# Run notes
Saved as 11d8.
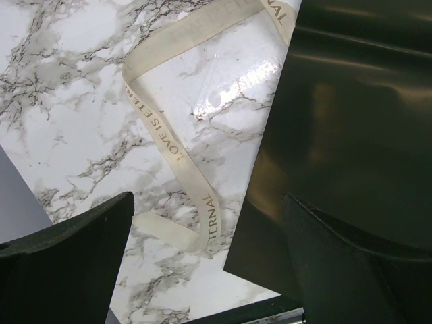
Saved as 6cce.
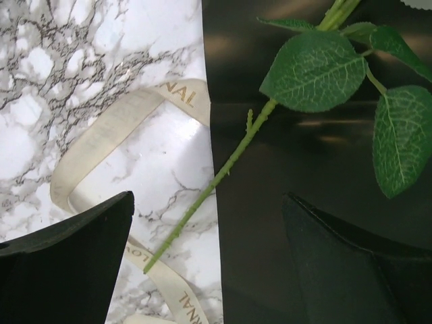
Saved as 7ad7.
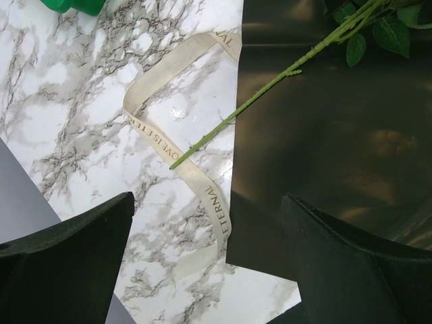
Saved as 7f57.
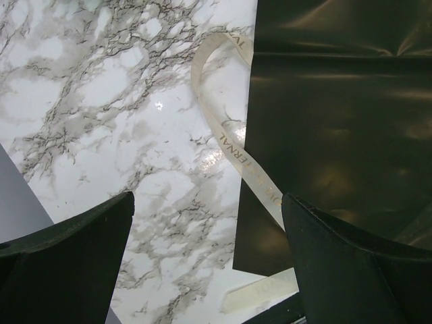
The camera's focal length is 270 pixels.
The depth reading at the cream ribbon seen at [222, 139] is 0.31 metres.
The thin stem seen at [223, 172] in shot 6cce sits 0.20 metres from the camera.
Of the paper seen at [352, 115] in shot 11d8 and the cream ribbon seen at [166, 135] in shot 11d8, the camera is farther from the cream ribbon.
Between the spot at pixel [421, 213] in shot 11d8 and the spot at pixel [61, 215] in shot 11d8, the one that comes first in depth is the spot at pixel [421, 213] in shot 11d8.
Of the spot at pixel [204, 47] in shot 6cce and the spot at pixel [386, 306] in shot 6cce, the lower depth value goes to the spot at pixel [386, 306] in shot 6cce.
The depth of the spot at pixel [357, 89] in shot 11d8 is 0.22 metres.
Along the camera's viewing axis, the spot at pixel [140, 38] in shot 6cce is 0.18 metres out.
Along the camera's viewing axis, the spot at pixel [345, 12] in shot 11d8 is 0.21 metres out.
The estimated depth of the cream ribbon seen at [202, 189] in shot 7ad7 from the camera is 0.32 metres.
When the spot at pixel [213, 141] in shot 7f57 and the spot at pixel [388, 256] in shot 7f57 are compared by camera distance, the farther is the spot at pixel [213, 141] in shot 7f57.
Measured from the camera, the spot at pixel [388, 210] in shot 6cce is 0.18 metres away.
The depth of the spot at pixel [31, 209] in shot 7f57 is 0.39 metres.
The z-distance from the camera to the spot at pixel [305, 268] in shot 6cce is 0.11 metres.
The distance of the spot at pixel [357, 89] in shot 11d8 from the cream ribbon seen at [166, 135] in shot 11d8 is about 0.18 metres.
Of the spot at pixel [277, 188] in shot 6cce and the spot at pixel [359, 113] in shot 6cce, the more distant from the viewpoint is the spot at pixel [277, 188] in shot 6cce.
